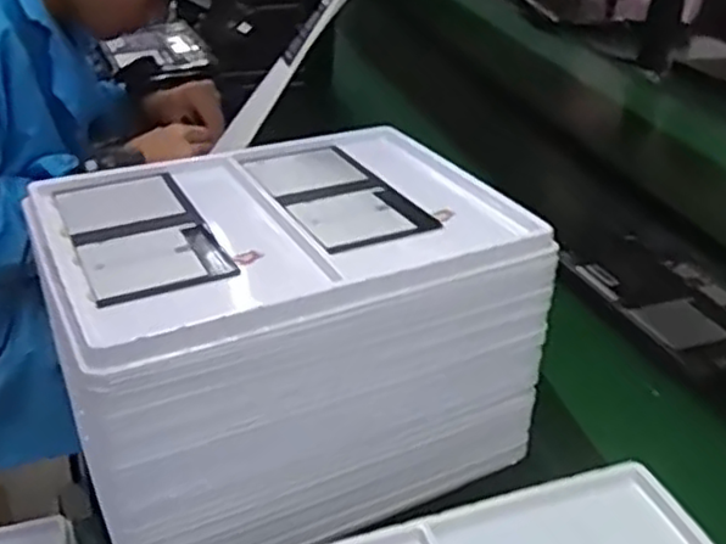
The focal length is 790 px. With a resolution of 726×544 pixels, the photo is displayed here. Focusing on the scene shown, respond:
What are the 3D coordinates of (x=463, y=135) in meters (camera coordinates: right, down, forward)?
(0.240, -0.327, 1.910)

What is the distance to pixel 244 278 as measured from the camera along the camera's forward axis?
518 millimetres

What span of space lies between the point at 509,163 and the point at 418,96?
273 millimetres

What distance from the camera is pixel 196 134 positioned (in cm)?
94.6

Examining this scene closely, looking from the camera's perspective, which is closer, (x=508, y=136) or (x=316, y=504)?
(x=316, y=504)

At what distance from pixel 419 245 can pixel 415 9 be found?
140.4 centimetres

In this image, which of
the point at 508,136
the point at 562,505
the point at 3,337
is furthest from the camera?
the point at 508,136

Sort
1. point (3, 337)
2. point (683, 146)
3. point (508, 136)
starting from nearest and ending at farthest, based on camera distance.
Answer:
point (3, 337) → point (683, 146) → point (508, 136)

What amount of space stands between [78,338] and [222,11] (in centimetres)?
66.1

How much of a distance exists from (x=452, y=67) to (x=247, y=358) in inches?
59.57

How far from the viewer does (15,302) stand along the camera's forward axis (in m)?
0.945

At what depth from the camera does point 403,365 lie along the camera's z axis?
1.778 feet

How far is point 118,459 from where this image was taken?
46.3 centimetres

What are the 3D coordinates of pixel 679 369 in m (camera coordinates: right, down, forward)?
(0.302, 0.093, 0.762)

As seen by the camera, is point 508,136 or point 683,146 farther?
point 508,136

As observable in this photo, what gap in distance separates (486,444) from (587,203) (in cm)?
125.7

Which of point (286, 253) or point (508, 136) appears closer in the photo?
point (286, 253)

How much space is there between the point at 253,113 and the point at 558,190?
1.204 meters

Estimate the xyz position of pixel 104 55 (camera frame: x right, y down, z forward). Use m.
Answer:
(-0.462, -0.386, 1.406)

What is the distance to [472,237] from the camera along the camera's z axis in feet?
1.827

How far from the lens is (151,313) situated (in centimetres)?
47.6

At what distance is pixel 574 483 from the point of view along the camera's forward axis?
20.91 inches

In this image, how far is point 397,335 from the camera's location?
1.718 ft
